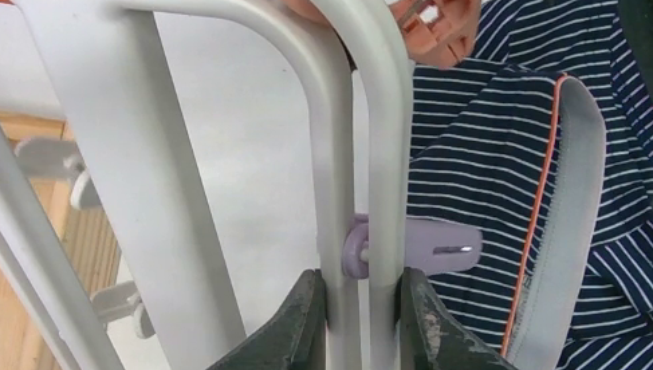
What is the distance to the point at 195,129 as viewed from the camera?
1.284 feet

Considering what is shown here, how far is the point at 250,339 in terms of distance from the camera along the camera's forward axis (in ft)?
0.317

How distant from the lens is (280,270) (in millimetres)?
357

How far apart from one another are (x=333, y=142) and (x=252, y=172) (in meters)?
0.264

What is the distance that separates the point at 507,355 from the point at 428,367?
0.219 m

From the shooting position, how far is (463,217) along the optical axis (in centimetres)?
29.4

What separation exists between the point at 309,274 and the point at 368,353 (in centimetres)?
3.0

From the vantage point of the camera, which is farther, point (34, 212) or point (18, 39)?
point (18, 39)

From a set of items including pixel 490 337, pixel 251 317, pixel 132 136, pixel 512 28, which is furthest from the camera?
pixel 251 317

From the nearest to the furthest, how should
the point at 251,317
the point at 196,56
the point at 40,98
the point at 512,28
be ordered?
the point at 512,28 < the point at 251,317 < the point at 196,56 < the point at 40,98

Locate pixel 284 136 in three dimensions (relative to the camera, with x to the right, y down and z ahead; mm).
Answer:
(-25, -30, 366)

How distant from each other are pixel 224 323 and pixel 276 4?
98 mm

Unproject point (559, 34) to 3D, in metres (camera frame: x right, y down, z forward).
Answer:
(0.124, -0.080, 0.300)

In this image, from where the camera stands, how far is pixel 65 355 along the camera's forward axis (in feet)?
0.701

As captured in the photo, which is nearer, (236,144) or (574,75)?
(574,75)

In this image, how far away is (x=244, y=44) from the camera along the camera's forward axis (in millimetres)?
384

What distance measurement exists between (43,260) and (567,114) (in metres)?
0.237

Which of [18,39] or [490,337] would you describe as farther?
[18,39]

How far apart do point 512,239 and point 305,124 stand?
0.146m

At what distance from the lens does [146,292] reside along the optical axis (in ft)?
0.528

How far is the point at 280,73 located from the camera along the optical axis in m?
0.372

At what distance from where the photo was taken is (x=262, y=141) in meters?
0.371

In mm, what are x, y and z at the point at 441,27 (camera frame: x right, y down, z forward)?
(28, -38, 140)
